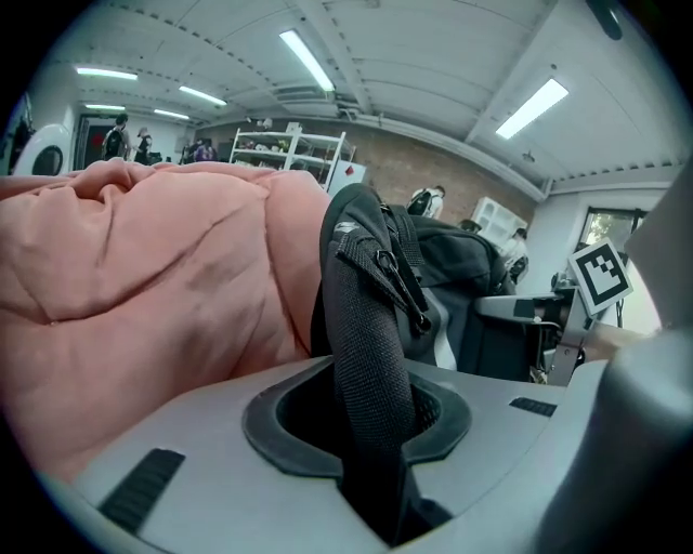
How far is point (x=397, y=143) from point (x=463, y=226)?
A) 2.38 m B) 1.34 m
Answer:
A
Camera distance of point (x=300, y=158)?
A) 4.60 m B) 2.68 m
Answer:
B
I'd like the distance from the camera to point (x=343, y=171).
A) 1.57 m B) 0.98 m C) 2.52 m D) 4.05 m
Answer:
C
